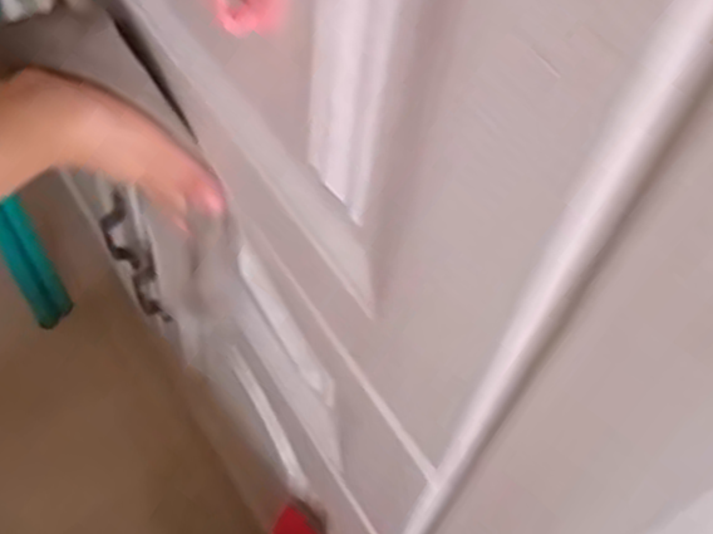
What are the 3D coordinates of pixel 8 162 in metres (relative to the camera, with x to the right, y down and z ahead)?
(-0.155, -0.046, 0.415)

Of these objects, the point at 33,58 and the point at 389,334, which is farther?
the point at 33,58

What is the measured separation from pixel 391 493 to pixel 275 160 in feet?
0.649

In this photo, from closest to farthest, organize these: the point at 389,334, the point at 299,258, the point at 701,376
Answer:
the point at 701,376, the point at 389,334, the point at 299,258

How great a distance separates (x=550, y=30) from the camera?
208 mm

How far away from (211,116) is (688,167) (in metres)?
0.299

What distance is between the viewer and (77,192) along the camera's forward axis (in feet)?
3.631

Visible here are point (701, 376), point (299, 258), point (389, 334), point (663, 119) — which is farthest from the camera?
point (299, 258)

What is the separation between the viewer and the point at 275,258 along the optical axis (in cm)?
48.8

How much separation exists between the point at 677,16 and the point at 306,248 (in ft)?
0.873

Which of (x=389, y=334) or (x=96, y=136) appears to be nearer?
(x=389, y=334)

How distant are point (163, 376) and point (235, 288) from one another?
0.633m

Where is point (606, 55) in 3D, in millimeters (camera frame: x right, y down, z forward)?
(52, -44, 197)

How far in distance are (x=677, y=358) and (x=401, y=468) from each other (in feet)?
0.844

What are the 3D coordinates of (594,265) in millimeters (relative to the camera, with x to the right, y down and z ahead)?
(58, -1, 241)

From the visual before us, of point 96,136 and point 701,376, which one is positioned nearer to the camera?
point 701,376

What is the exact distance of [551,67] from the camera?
0.214m

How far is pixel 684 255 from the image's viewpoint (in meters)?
0.208

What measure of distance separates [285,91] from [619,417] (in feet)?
0.572

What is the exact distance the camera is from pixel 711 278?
20.6 centimetres

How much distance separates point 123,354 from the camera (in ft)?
4.092

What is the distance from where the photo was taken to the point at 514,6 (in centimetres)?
21.4

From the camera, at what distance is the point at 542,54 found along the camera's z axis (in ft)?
0.703
